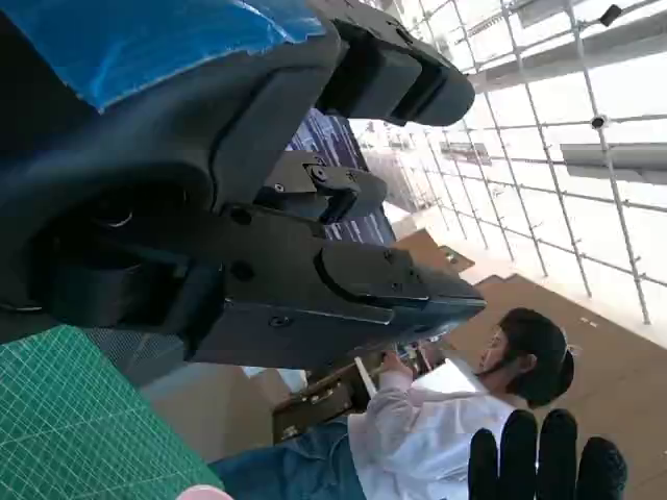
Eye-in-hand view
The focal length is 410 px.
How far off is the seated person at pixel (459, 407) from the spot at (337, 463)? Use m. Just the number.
0.32
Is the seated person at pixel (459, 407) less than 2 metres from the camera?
yes
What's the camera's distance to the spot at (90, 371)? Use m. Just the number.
0.40
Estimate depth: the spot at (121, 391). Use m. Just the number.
0.43
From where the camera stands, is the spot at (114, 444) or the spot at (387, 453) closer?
spot at (114, 444)
